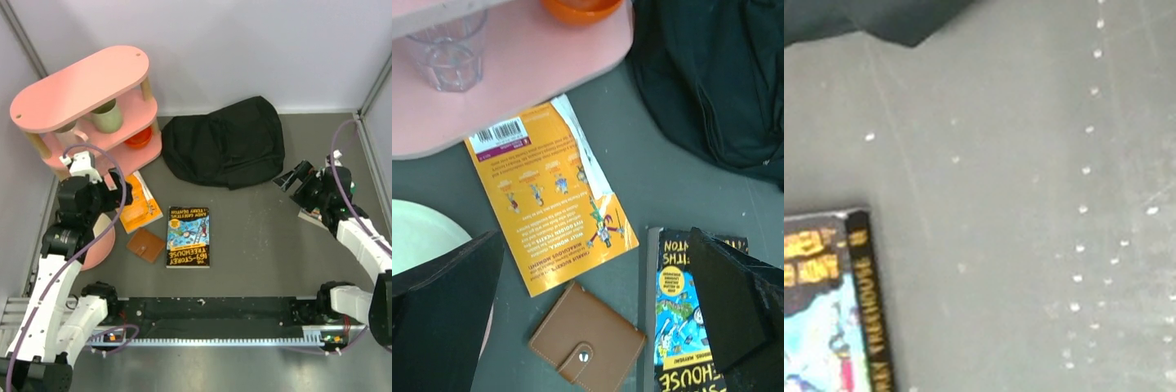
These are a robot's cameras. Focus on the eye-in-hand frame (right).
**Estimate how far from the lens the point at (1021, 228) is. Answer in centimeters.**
approx. 31.7 centimeters

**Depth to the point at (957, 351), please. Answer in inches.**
approx. 14.2 inches

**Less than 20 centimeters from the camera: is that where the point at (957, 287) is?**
no

